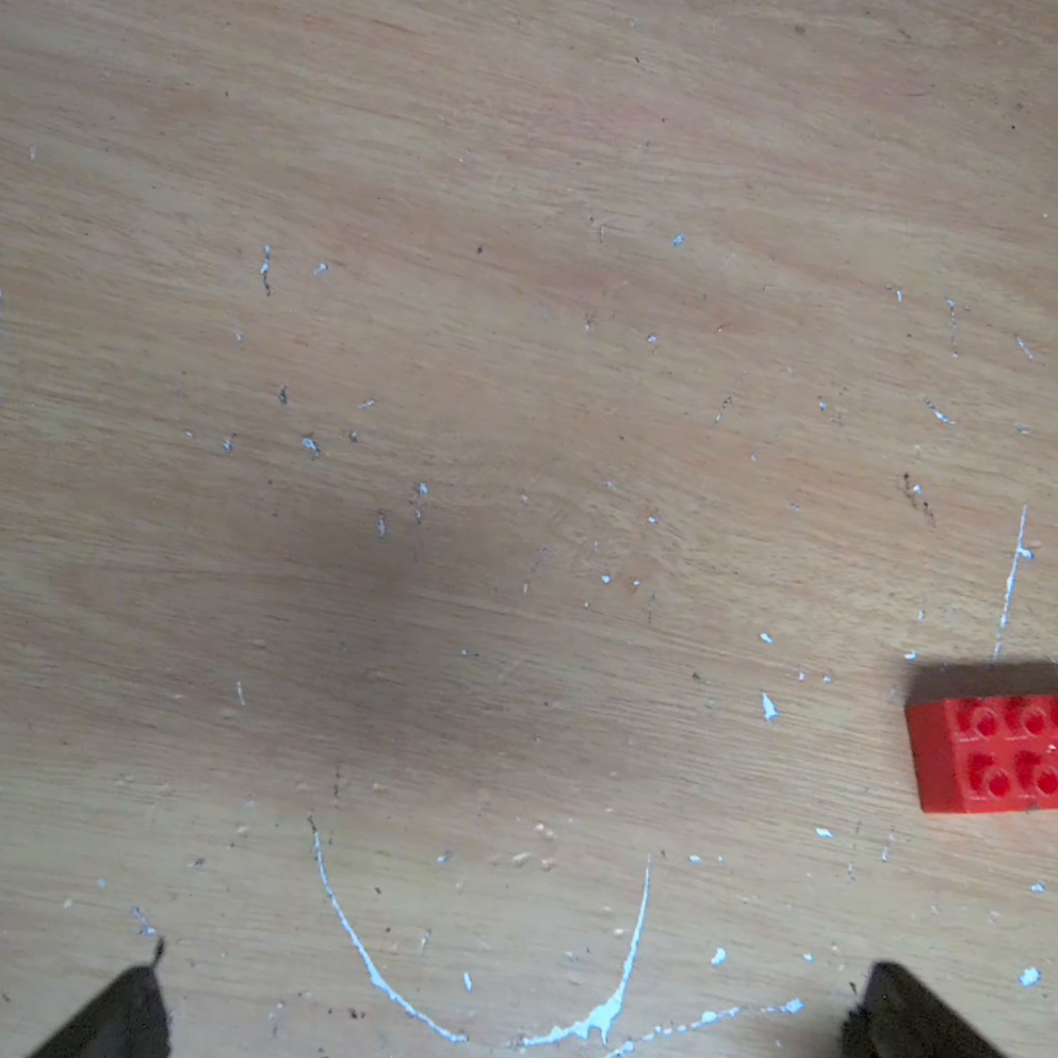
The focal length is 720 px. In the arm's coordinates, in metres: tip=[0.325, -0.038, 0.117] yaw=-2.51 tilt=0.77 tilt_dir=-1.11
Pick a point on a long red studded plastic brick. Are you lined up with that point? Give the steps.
Long red studded plastic brick: at (1000, 752)
Where the gripper would land if lowered vertically: (430, 907)
Offset right in the image ≈ 0.169 m
Offset up in the image ≈ 0.040 m
Image right, in the arm's axes = (cos(yaw), sin(yaw)) = (cos(-2.51), sin(-2.51)) = (-0.807, -0.590)
Image up, in the arm's axes = (-sin(yaw), cos(yaw)) = (0.590, -0.807)
Move = offset right · image right + offset up · image up = 0.169 · (-0.807, -0.590) + 0.040 · (0.590, -0.807) = (-0.113, -0.132) m
New position = tip + move = (0.325, -0.038) + (-0.113, -0.132) = (0.212, -0.170) m
Distance to move = √((-0.113)² + (-0.132)²) = 0.174 m
Lined up (within 0.02 m)? 0.174 ≥ 0.02, so no
